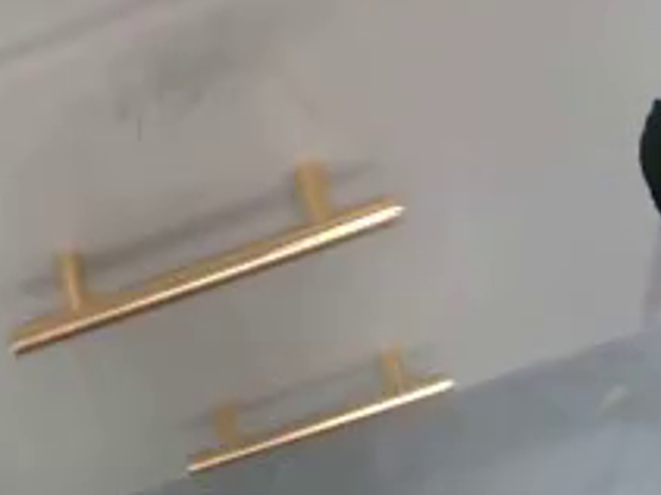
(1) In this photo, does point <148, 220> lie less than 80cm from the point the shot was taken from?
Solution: Yes.
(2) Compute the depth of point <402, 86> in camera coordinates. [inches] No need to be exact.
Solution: About 13in.
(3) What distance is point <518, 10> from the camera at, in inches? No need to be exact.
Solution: About 13in.
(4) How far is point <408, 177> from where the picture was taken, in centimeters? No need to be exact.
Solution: About 38cm.
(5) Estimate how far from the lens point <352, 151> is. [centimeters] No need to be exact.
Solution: About 36cm.
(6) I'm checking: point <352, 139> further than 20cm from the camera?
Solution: Yes.
